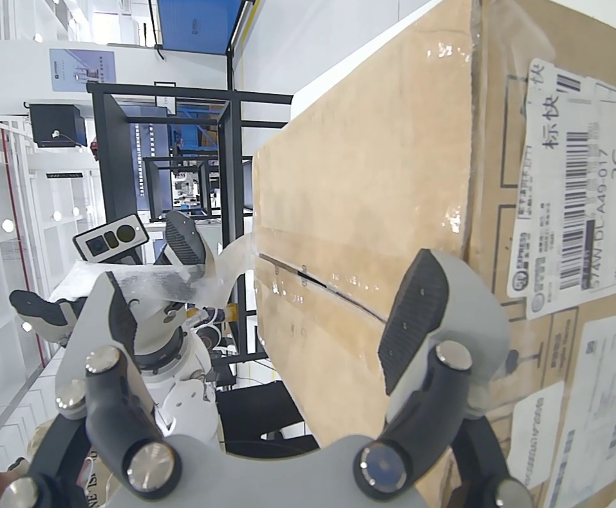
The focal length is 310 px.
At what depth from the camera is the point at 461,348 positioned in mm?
78

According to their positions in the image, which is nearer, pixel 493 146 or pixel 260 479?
pixel 260 479

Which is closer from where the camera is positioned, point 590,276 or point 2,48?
point 590,276

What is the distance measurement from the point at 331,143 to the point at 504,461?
147 mm

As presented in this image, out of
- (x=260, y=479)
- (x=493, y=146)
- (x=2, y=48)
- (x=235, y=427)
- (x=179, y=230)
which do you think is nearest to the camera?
(x=260, y=479)

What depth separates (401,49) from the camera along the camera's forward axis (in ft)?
0.357

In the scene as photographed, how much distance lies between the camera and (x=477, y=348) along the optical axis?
0.264ft

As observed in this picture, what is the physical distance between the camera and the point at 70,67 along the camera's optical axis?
272.7 cm

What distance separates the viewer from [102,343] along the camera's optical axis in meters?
0.080

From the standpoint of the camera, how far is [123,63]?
2865mm

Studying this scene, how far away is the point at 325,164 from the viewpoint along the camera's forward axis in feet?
0.592

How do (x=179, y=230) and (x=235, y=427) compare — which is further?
(x=235, y=427)

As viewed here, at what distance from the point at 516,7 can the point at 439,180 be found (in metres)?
0.056

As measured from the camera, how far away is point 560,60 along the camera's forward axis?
3.88 inches

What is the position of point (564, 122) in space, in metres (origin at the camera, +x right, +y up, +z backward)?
(0.086, 0.043, -0.104)

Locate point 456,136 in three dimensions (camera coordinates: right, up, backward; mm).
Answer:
(45, 35, -96)

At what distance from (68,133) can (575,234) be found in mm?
4044

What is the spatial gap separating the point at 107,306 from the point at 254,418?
86.4 cm

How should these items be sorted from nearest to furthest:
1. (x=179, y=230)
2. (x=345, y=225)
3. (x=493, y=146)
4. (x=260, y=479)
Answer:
(x=260, y=479), (x=493, y=146), (x=345, y=225), (x=179, y=230)

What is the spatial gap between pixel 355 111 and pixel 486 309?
10.2 cm

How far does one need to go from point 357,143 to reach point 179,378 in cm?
32.0

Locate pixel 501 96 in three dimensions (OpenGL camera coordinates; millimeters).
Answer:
(58, 46, -93)

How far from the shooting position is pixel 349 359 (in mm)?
176
